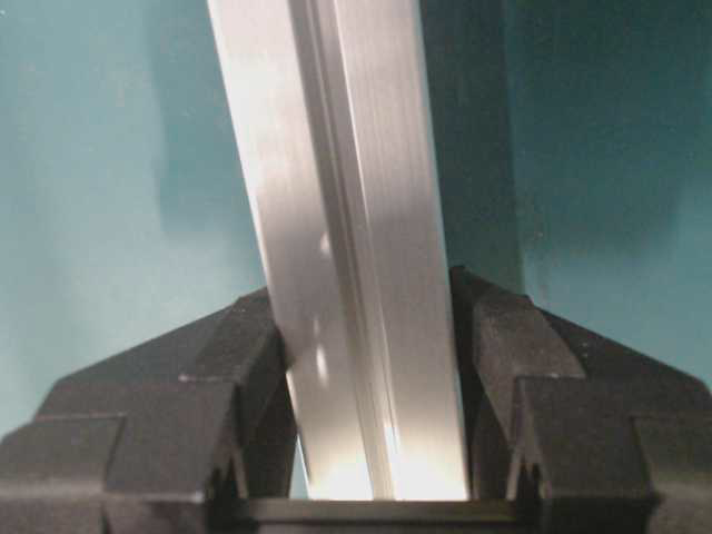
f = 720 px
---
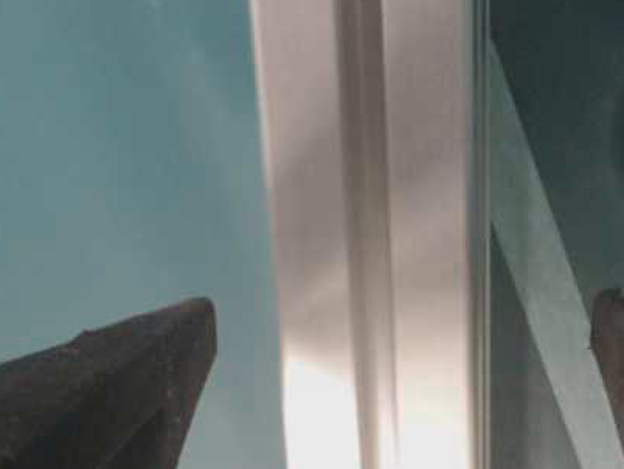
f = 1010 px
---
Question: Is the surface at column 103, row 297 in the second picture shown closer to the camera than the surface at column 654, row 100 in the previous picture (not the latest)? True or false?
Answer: False.

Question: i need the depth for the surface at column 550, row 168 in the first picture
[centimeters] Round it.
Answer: About 16 cm.

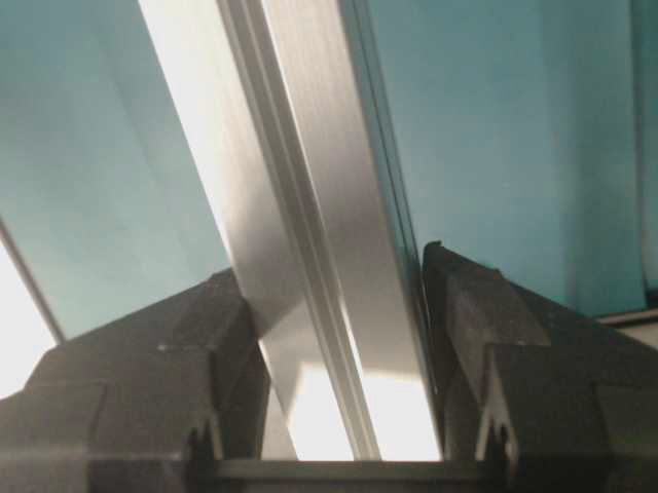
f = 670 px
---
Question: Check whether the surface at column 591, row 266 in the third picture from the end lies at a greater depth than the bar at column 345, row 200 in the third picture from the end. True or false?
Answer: True.

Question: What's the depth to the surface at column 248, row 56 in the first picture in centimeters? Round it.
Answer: About 11 cm.

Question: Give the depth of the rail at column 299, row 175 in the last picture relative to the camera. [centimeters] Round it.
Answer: About 11 cm.

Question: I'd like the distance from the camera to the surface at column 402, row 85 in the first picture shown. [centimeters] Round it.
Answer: About 11 cm.

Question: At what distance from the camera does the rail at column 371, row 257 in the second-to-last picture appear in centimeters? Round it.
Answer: About 15 cm.

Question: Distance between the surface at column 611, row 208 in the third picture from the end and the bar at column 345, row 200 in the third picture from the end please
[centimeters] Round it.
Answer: About 7 cm.

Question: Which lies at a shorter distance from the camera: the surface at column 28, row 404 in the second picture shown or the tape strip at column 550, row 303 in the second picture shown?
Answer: The surface at column 28, row 404 in the second picture shown.

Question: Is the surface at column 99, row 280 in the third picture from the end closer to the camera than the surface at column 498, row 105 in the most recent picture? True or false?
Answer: True.

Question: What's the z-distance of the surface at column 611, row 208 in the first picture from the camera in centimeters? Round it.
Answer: About 16 cm.

